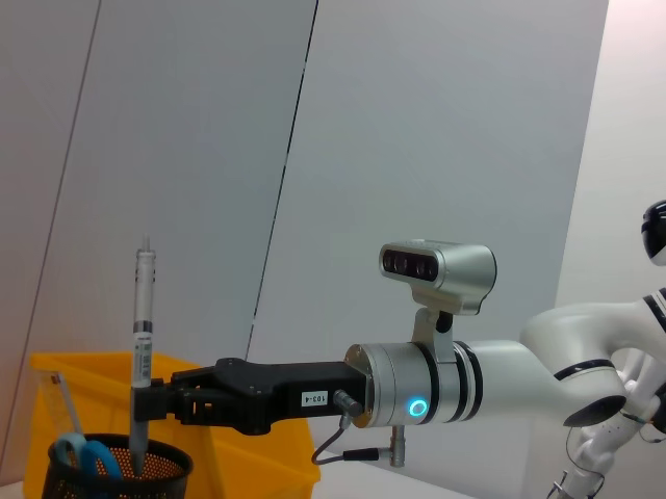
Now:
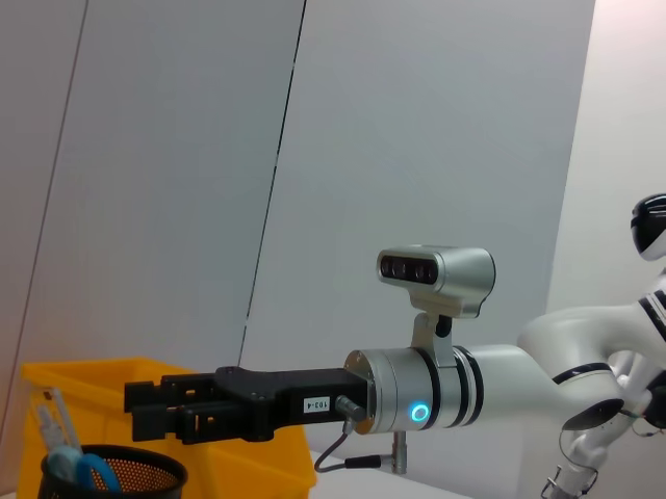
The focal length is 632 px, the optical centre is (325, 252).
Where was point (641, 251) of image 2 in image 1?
[652, 255]
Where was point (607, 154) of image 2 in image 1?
[618, 158]
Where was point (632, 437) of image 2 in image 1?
[639, 442]
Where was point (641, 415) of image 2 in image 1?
[649, 421]
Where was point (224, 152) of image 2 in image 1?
[233, 150]
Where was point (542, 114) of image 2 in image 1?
[552, 116]
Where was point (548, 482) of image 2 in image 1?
[554, 487]
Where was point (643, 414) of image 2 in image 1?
[651, 420]
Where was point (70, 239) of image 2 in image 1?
[80, 233]
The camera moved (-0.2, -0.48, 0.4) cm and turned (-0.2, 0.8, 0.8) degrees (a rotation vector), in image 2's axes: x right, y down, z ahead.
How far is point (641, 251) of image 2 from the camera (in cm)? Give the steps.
Match in image 1: (652, 255)
Lens distortion: small
Without the rotation = (652, 255) rotated by (0.2, -0.8, -0.8) degrees = (641, 248)
Shift in y = 248 - 251 = -3 px, too small to triangulate
Depth by eye ≈ 199.4 cm
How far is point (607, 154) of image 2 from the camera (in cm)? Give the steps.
Match in image 1: (618, 158)
Lens distortion: small
Without the rotation = (618, 158) rotated by (0.2, -0.8, -0.8) degrees = (606, 152)
Shift in y = 152 - 154 = -2 px, too small to triangulate
Depth by eye ≈ 242.6 cm
